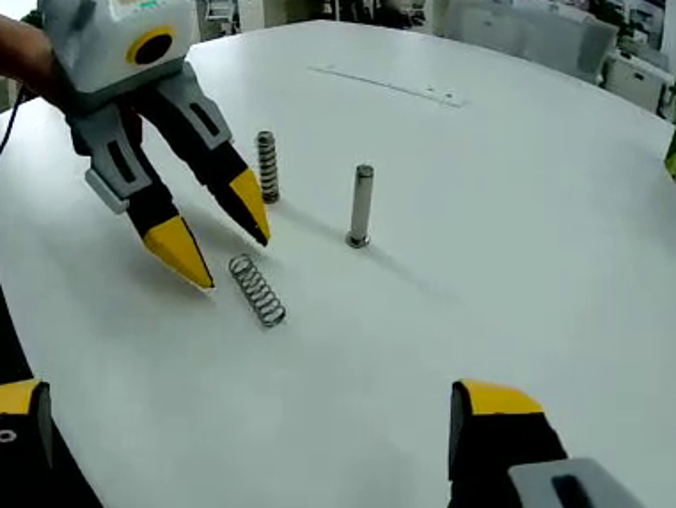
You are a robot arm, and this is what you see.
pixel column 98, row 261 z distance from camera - 23.2 centimeters
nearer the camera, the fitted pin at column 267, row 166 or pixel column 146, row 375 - pixel column 146, row 375
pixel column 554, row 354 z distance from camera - 20.1 centimeters
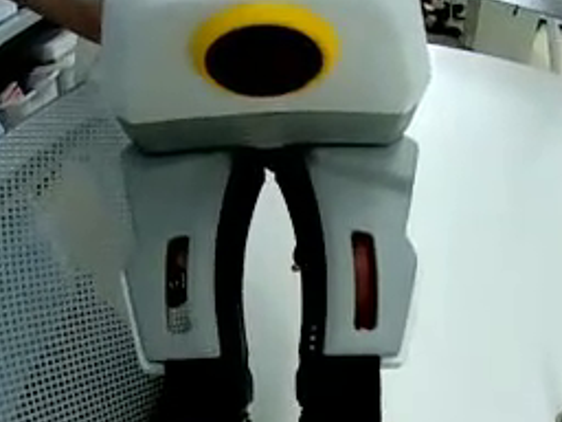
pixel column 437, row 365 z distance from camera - 25.3 centimeters
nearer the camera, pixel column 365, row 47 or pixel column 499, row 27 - pixel column 365, row 47
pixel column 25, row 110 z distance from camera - 155.7 centimeters
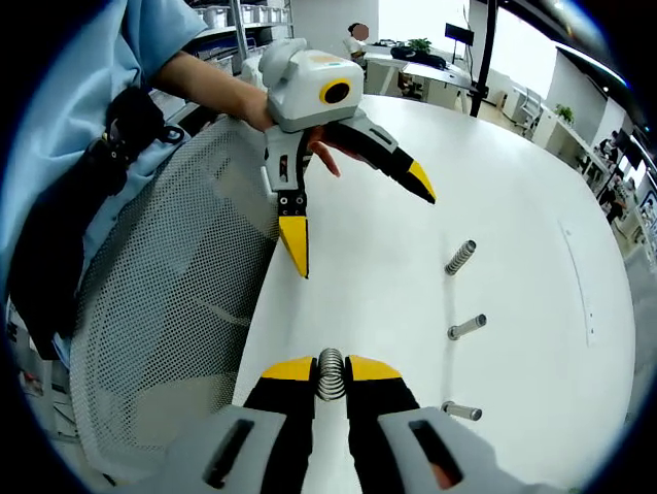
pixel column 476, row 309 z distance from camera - 20.9 centimeters
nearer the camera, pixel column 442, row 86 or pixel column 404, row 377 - pixel column 404, row 377
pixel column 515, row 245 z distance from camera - 25.2 centimeters
